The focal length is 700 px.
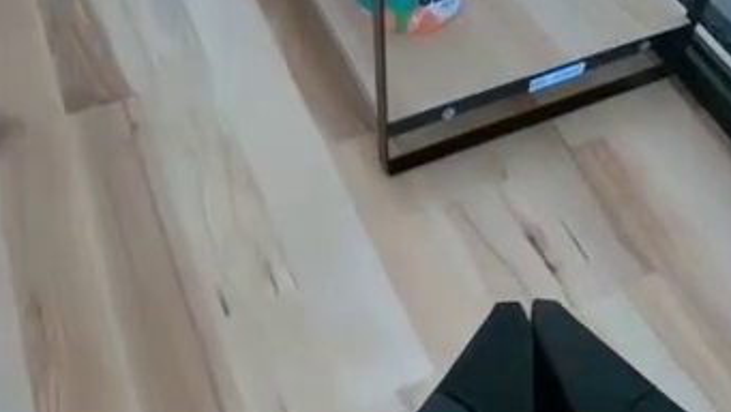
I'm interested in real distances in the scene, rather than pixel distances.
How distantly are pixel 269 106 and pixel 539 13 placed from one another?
171 millimetres

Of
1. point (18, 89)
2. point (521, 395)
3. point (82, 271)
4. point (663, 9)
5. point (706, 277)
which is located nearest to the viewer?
point (521, 395)

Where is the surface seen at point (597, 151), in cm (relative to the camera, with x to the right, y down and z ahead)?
(13.8, -3.2, 40.2)

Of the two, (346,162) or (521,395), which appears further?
(346,162)

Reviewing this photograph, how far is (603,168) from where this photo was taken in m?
0.394

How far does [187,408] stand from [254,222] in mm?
104

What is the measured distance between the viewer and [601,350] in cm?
8.4

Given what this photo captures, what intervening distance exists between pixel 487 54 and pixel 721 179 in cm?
15.5

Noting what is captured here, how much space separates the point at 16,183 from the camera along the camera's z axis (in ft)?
1.340

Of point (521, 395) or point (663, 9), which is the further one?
point (663, 9)

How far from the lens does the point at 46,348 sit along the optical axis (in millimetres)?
352

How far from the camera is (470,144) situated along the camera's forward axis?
40.5 centimetres

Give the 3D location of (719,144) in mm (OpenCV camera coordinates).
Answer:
(215, -37, 400)

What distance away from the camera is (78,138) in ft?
1.395

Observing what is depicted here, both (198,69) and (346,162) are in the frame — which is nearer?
(346,162)

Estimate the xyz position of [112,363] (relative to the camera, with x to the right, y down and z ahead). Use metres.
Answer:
(-0.119, 0.075, 0.346)

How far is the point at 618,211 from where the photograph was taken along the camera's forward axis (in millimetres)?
378

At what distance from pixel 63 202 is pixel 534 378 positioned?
0.369 meters

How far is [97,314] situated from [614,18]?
1.071 ft

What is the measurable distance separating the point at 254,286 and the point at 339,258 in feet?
0.150

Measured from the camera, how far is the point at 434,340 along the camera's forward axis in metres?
0.342

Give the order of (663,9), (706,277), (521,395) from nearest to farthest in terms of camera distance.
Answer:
(521,395) → (706,277) → (663,9)

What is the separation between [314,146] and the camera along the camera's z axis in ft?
1.356
